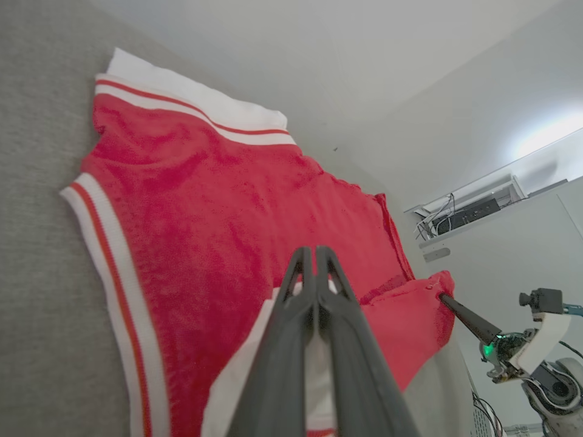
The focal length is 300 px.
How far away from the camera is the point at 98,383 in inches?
4.96

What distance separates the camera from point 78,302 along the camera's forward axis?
0.133 metres

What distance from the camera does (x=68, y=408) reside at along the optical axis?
0.116m

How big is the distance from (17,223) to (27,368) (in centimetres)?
5.9

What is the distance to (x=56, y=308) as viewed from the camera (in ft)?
0.418

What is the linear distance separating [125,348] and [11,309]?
46mm

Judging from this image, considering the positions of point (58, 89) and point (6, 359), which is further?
point (58, 89)

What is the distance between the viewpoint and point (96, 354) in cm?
13.0

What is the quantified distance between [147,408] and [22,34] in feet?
0.704

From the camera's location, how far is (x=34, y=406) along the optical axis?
110 millimetres

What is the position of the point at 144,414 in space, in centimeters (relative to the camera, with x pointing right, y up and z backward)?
(-6.4, -8.5, -13.5)

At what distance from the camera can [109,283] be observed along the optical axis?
0.141 metres

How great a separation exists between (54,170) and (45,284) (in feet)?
0.189

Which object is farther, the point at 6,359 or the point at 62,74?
the point at 62,74

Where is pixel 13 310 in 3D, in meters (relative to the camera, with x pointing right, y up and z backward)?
(-0.105, -0.035, -0.118)

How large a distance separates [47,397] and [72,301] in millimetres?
36

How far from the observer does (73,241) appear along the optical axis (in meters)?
0.143

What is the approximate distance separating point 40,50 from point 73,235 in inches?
4.75

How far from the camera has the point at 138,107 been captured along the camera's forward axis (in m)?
0.211

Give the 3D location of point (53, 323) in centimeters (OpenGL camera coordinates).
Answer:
(-9.4, -4.2, -12.5)
